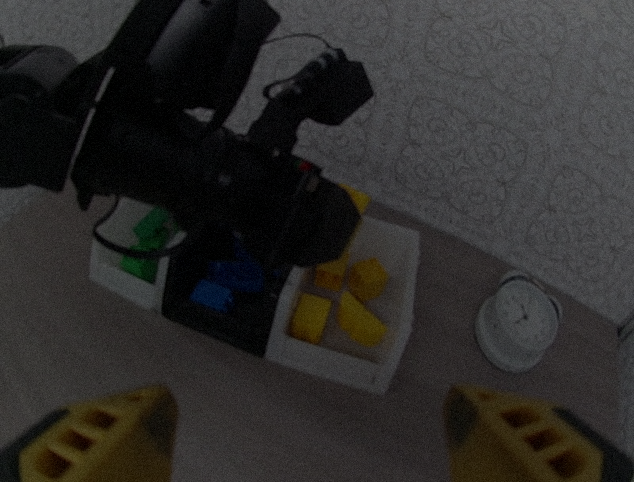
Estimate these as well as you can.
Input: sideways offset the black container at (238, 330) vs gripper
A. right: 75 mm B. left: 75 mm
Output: B
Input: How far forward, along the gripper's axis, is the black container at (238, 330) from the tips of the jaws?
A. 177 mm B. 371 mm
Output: A
